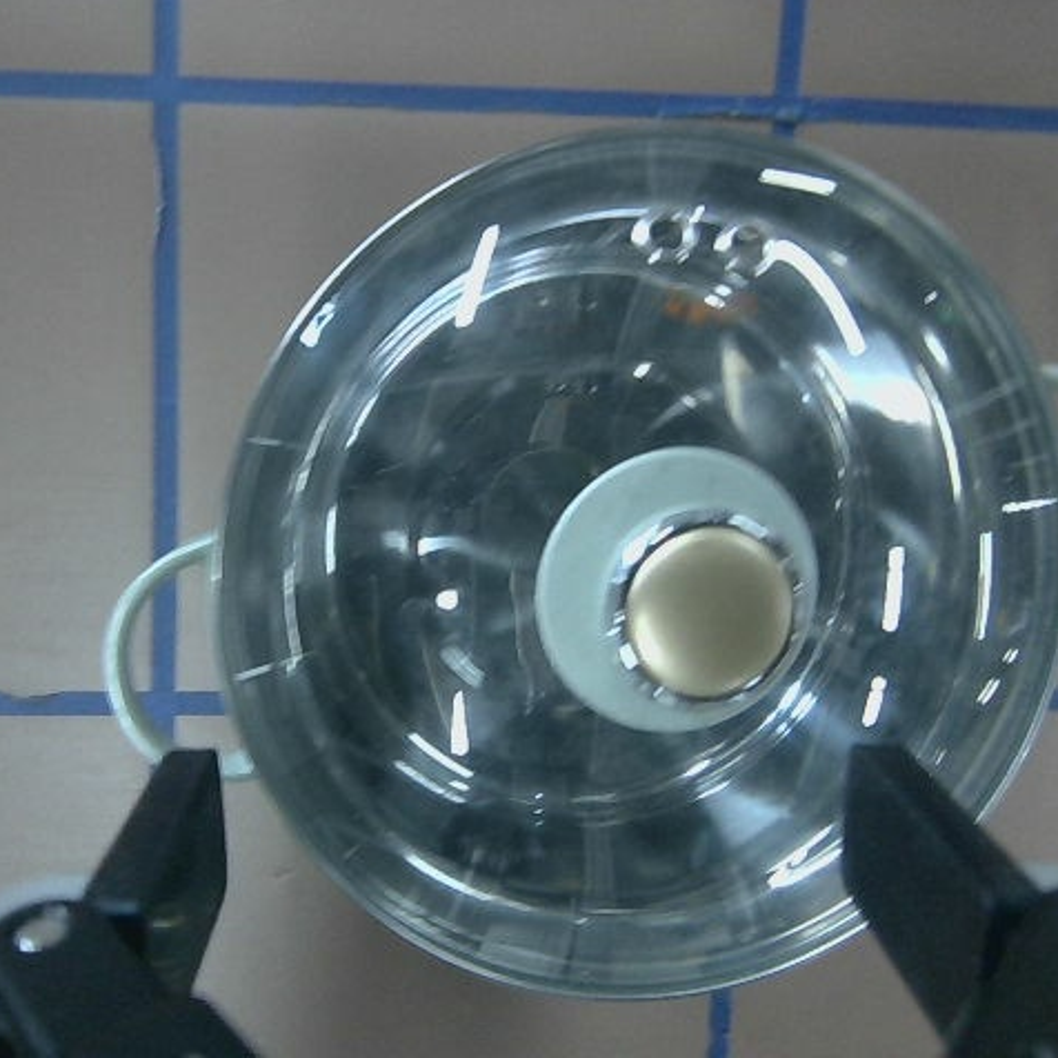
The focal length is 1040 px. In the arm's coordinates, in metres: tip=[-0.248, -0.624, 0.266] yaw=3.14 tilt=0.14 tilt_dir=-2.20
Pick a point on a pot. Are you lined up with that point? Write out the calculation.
Pot: at (647, 496)
Where the gripper would land: (447, 559)
Offset right in the image ≈ 0.038 m
Offset up in the image ≈ 0.036 m
Image right, in the arm's axes = (cos(yaw), sin(yaw)) = (cos(3.14), sin(3.14)) = (-1.000, 0.002)
Image up, in the arm's axes = (-sin(yaw), cos(yaw)) = (-0.002, -1.000)
Move = offset right * image right + offset up * image up = 0.038 * (-1.000, 0.002) + 0.036 * (-0.002, -1.000) = (-0.038, -0.036) m
Goal = tip + move = (-0.248, -0.624) + (-0.038, -0.036) = (-0.286, -0.660) m
Length of the move = sqrt((-0.038)^2 + (-0.036)^2) = 0.052 m
Lined up (within 0.02 m)? 0.052 >= 0.02, so no
